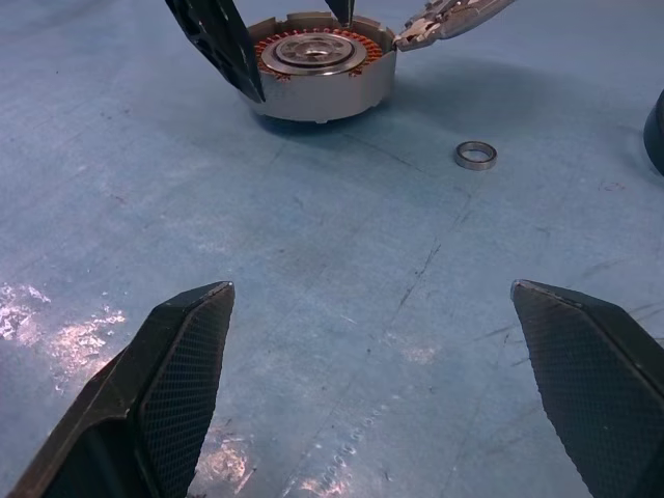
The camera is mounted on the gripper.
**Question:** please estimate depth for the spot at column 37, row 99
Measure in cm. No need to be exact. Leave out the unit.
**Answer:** 28

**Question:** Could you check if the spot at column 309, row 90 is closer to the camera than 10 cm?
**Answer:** No.

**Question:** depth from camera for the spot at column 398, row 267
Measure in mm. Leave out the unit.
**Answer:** 172

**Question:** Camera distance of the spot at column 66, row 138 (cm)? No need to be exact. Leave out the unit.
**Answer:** 25

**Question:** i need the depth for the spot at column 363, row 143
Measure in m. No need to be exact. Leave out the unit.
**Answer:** 0.23

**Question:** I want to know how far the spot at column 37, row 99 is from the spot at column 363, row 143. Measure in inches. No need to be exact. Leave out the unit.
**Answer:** 9

